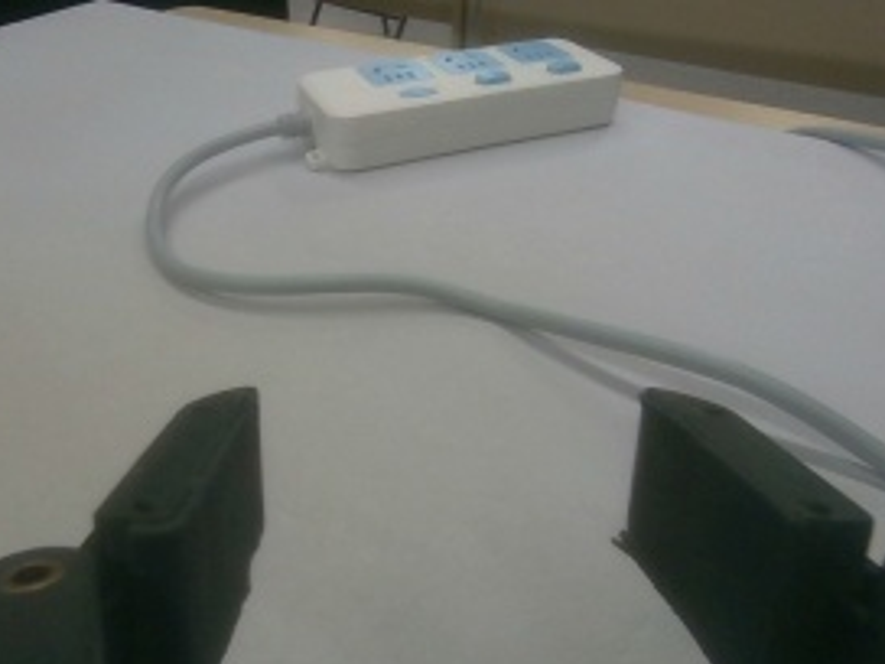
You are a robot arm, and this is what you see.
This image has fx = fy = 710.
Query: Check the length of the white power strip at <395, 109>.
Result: Looks like 16.6 centimetres.
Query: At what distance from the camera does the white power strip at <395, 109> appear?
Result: Roughly 33.9 centimetres from the viewpoint.
